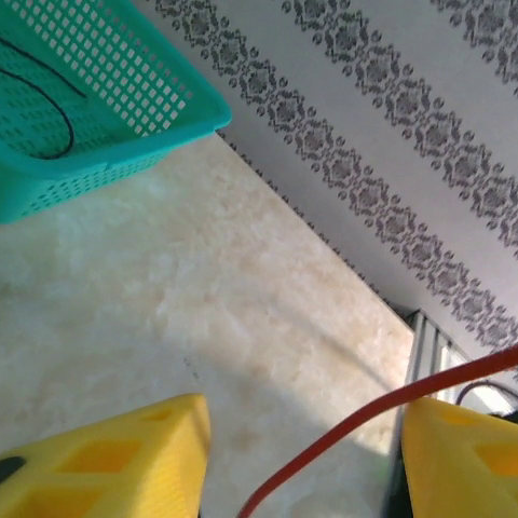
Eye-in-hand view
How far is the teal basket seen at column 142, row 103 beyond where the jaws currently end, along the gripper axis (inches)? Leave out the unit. 16.2
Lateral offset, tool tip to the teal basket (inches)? 6.9 to the left
